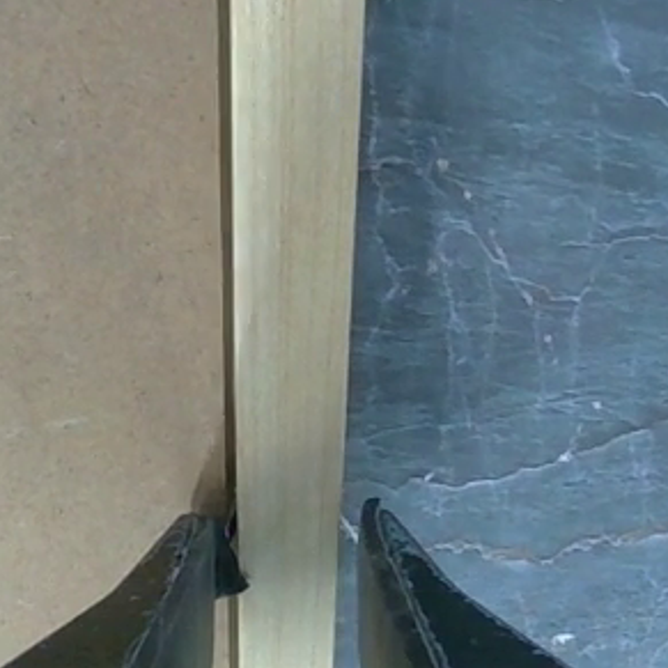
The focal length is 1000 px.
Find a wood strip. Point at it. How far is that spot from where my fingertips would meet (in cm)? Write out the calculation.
Where the fingertips would meet: pixel (287, 531), depth ≈ 15.0 cm
Wood strip: pixel (272, 76), depth ≈ 12.1 cm
Forward = object depth − fingertip depth = 12.1 − 15.0 = -2.9 cm
Right of the fingertips ≈ -0.2 cm
Down from the fingertips ≈ -5.8 cm
Straight-line distance = √(forward² + right² + down²) = √((-2.9)² + (-0.2)² + (-5.8)²) = 6.5 cm
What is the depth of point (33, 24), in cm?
12.0
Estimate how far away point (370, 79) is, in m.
0.131
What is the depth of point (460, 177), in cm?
13.7
